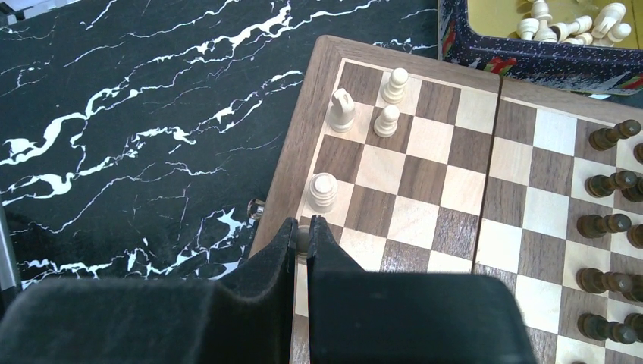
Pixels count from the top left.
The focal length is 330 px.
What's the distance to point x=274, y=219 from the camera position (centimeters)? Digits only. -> 22.3
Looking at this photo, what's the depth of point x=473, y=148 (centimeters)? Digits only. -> 23.4
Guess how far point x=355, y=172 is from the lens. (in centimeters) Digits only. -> 23.0
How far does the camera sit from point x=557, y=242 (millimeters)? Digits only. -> 218
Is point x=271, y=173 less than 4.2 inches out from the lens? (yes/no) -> no
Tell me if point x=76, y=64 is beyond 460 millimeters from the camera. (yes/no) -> no
